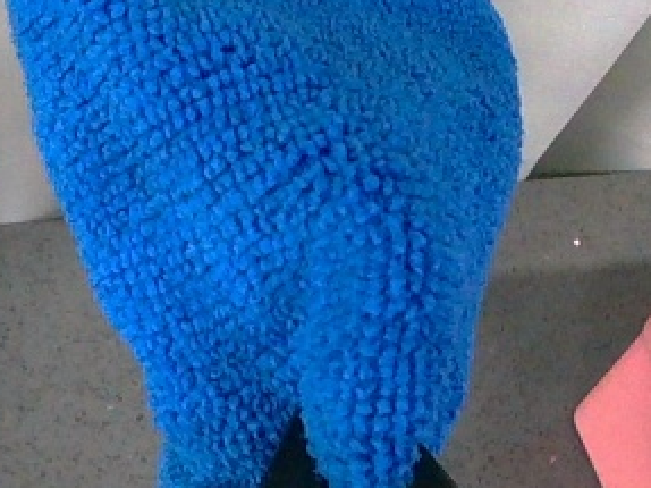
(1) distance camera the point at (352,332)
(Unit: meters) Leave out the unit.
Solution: 0.091
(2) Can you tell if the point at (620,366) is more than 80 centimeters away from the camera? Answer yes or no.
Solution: no
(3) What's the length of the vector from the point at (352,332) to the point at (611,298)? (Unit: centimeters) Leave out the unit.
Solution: 52.7
